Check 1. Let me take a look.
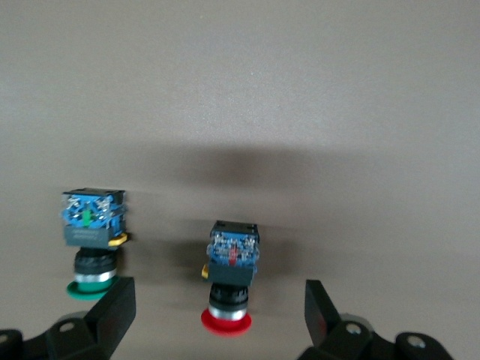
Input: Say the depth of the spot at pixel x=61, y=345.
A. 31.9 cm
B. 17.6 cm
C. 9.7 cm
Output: C
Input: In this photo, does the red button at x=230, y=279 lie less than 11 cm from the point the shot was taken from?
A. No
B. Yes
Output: A
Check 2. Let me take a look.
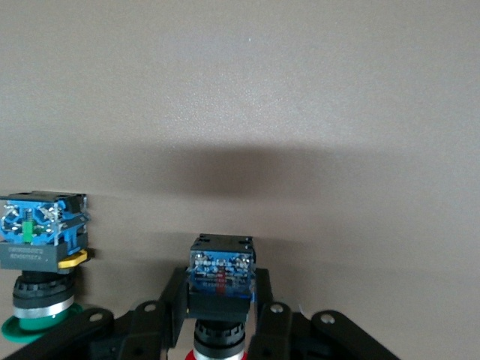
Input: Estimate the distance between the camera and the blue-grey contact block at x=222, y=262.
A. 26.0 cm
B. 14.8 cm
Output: B
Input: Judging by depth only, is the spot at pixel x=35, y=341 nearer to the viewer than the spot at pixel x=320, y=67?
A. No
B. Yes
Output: B
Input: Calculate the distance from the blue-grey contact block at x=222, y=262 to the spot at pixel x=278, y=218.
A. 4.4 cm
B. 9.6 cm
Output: A
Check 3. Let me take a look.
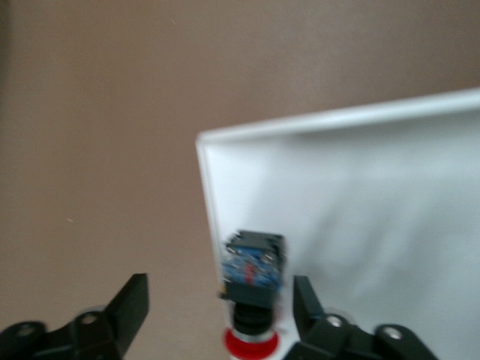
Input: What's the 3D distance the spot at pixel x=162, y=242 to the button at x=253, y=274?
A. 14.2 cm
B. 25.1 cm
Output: B
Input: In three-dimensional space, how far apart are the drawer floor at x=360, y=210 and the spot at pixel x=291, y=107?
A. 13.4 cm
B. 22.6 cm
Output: A
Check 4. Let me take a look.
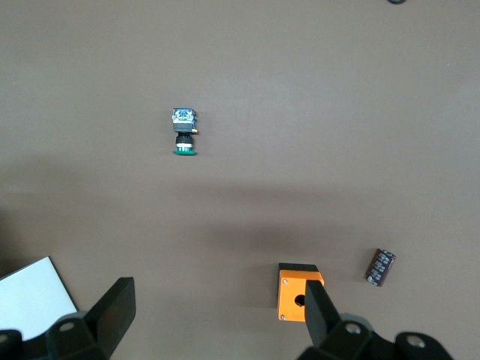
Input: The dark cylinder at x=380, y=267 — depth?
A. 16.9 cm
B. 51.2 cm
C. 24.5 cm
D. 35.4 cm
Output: B
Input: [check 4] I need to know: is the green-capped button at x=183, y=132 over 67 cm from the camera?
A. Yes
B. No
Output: B
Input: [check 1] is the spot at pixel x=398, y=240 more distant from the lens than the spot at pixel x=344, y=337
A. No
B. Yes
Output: B
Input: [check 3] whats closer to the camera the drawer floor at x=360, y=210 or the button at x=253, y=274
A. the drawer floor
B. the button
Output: B
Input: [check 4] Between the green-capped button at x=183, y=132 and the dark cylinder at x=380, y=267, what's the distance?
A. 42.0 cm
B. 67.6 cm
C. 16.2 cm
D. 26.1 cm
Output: A
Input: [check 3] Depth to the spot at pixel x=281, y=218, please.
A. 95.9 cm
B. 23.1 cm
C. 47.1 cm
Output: B
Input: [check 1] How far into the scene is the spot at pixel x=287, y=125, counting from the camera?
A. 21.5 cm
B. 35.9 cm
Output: A
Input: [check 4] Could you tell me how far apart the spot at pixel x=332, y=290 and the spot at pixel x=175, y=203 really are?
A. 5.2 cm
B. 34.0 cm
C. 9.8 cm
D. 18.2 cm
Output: B
